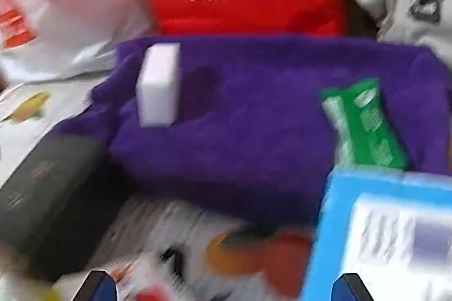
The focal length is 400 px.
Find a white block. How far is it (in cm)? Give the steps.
Pixel: (159, 72)
Edges: (137, 84), (179, 84)
Span in pixels = 179 - 137 = 42 px
Real span ≈ 3.9 cm
Distance from the camera = focal length · real span / span in pixels = 400 · 3.9 / 42 = 37.1 cm
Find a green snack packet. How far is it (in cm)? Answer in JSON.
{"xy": [369, 140], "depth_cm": 30.5}
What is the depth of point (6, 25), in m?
0.435
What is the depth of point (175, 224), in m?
0.304
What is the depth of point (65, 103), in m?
0.474
